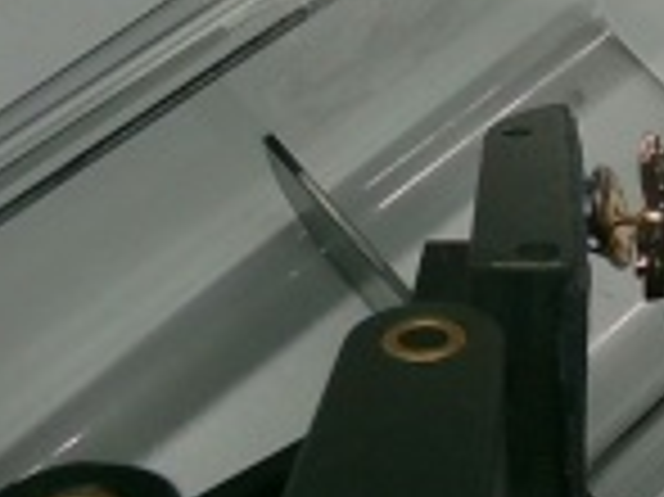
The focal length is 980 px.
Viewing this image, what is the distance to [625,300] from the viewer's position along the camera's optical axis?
144 mm

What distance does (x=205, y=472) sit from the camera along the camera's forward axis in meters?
0.14

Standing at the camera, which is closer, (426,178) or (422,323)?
(422,323)

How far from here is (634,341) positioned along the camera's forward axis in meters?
0.14

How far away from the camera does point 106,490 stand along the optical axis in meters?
0.07

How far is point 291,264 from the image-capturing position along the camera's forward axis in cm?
15.3

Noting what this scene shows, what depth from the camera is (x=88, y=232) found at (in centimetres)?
12.9

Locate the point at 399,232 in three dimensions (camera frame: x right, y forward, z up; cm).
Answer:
(1.1, 15.4, 0.3)

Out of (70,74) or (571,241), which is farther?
(70,74)

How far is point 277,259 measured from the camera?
0.15 metres

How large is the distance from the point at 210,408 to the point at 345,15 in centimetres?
6.0

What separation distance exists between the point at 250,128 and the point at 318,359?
3.6 cm

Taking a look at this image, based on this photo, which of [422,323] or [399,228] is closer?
[422,323]

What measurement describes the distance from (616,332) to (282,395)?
50 mm

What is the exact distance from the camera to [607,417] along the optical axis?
14.0cm

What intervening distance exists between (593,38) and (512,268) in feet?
0.30

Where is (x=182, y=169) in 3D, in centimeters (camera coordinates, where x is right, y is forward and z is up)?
(-1.8, 13.1, 1.0)

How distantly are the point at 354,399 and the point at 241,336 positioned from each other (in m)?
0.08

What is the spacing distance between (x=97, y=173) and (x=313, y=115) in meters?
0.03

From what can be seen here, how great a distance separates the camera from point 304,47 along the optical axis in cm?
12.6

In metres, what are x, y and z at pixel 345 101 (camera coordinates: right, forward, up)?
(0.002, 0.143, 0.021)
